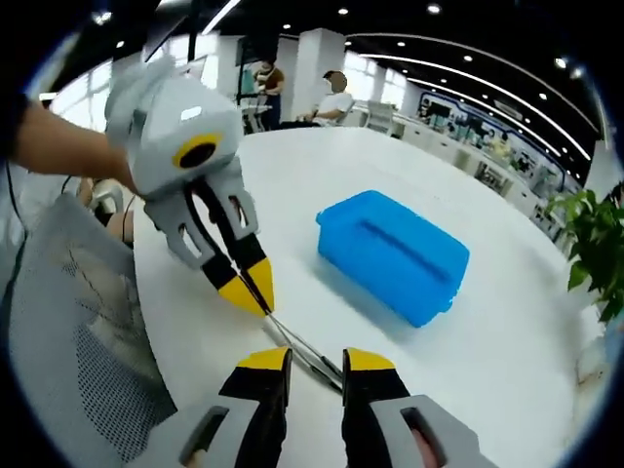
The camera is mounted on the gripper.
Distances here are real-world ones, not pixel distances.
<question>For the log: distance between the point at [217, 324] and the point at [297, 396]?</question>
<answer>approx. 10 cm</answer>
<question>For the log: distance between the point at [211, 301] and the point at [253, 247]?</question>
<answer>approx. 9 cm</answer>
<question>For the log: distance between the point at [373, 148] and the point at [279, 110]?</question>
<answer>approx. 213 cm</answer>
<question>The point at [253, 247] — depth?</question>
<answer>approx. 16 cm</answer>
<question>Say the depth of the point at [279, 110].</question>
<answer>approx. 216 cm</answer>
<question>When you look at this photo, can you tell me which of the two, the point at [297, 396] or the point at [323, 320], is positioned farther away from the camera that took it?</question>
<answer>the point at [323, 320]</answer>
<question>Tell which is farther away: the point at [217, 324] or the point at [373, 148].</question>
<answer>the point at [373, 148]</answer>
